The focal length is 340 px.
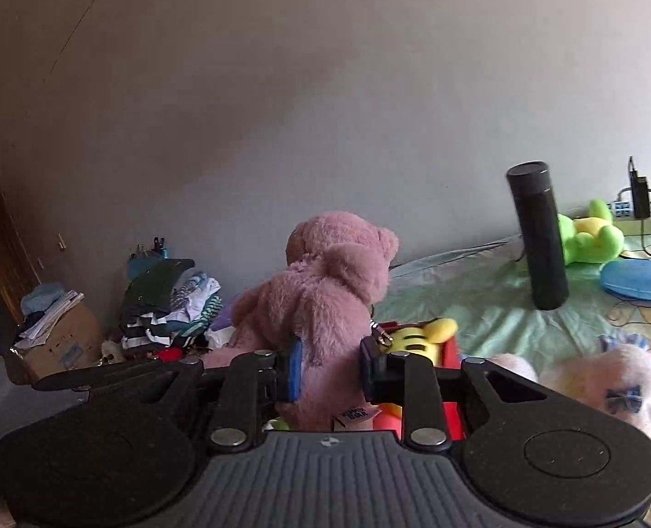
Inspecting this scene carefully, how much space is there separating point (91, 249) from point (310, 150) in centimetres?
118.9

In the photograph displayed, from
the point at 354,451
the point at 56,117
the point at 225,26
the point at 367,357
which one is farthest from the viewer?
the point at 56,117

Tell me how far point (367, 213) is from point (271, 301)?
0.643 metres

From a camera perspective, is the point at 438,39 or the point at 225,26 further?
the point at 225,26

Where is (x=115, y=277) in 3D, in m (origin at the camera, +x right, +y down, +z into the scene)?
(-0.920, 0.067, 1.300)

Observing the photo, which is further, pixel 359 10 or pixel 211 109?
pixel 211 109

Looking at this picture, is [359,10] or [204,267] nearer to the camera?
[359,10]

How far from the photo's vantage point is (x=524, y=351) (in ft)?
1.255

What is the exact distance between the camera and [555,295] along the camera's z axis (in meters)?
0.411

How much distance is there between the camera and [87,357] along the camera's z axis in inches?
41.74

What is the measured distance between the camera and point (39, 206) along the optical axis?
4.558 feet

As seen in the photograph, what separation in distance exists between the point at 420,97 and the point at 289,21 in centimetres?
33.3

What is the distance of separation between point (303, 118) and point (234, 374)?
0.718 meters

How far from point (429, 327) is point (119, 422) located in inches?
10.54

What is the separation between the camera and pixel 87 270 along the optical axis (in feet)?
4.578

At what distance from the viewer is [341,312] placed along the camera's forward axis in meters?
0.131

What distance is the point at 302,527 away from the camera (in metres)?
0.038

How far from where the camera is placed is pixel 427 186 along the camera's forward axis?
68.1 centimetres

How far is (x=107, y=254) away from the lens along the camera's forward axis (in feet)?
4.089

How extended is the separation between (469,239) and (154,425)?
73.5cm

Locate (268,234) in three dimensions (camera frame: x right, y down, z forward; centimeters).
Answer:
(-15.0, -7.6, 89.1)

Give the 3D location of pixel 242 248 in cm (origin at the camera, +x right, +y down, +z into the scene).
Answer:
(-23.4, -4.3, 94.5)

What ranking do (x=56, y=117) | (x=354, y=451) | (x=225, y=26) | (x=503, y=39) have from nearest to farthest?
(x=354, y=451) < (x=503, y=39) < (x=225, y=26) < (x=56, y=117)
